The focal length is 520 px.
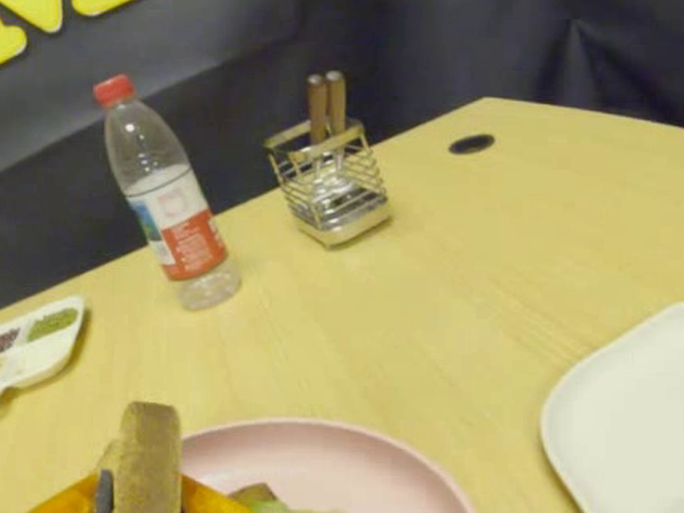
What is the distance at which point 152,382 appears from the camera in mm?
355

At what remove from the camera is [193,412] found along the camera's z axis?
0.310 m

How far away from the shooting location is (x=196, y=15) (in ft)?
2.264

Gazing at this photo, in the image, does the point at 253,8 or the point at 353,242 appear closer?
the point at 353,242

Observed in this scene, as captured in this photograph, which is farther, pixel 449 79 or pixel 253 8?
pixel 449 79

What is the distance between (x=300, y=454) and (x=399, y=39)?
80.9 centimetres

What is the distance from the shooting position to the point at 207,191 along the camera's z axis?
0.780 metres

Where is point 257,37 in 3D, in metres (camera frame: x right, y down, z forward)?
(-0.109, -0.390, 0.735)

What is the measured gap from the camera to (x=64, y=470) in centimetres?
27.3

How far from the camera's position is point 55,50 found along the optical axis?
631 mm

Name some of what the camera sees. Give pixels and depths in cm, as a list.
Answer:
- bread slice [144,510]: 10.2 cm

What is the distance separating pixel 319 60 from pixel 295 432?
0.719 m

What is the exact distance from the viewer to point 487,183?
0.499 metres

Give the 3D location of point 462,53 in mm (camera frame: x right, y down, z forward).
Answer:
(247, -404, 857)

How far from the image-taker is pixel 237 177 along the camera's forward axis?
0.793 metres

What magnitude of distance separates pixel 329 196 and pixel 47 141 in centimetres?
48.3

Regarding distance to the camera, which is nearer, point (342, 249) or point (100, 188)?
point (342, 249)

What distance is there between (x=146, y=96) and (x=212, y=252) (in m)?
0.418
